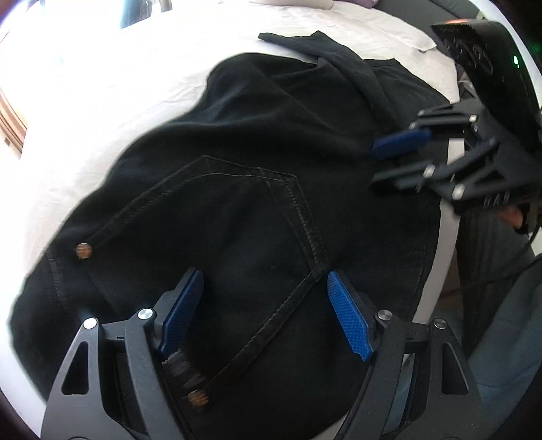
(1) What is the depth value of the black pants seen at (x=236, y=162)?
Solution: I'd estimate 13.6 cm.
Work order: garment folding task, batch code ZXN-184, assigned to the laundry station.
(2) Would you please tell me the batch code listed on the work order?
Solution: The batch code is ZXN-184.
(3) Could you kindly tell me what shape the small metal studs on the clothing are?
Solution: The small metal studs are round.
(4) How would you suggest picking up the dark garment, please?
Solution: Gently pinch a fold of fabric.
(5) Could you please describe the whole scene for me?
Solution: A dark garment with stitched seams and small metal rivets is spread over a pale fabric surface. Two black gripper fingers with blue inner pads reach in from the bottom edge, and another black gripper with blue parts comes in from the upper right.
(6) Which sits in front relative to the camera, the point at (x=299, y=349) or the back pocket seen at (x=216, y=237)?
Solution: The point at (x=299, y=349), it seems.
